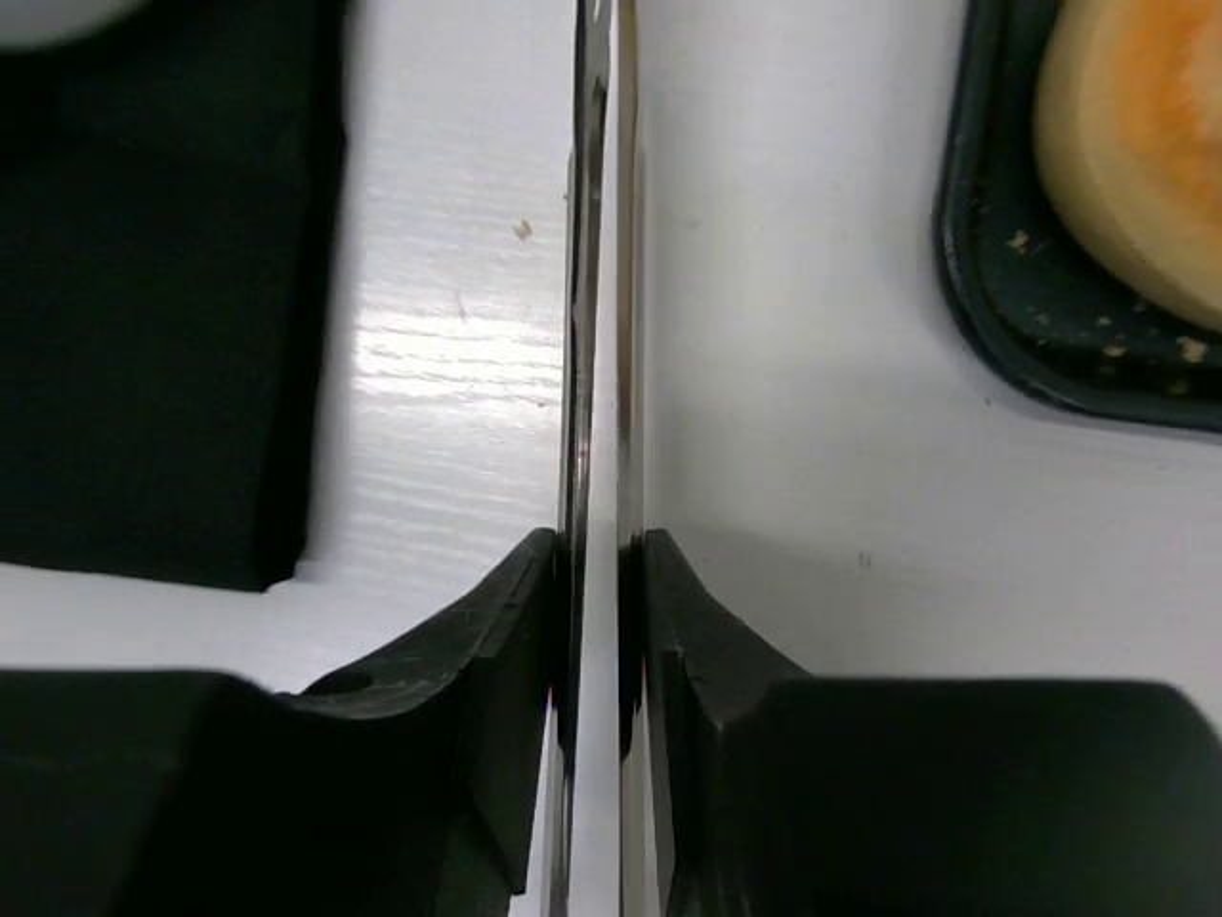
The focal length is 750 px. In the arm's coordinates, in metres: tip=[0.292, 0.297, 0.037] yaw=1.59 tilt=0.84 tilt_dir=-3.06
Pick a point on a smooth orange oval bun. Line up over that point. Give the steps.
Smooth orange oval bun: pixel (1131, 77)
Going straight down, the gripper lands at: (610, 533)
Error right in the image ≈ 0.096 m
Error up in the image ≈ 0.087 m
Image right, in the arm's axes = (cos(yaw), sin(yaw)) = (cos(1.59), sin(1.59)) = (-0.019, 1.000)
Image up, in the arm's axes = (-sin(yaw), cos(yaw)) = (-1.000, -0.019)
Move = error right * image right + error up * image up = 0.096 * (-0.019, 1.000) + 0.087 * (-1.000, -0.019) = (-0.089, 0.094) m
Goal = tip + move = (0.292, 0.297) + (-0.089, 0.094) = (0.203, 0.391) m
Distance to move = sqrt((-0.089)^2 + 0.094^2) = 0.129 m
Lined up before the move (within 0.02 m)? 0.129 >= 0.02, so no
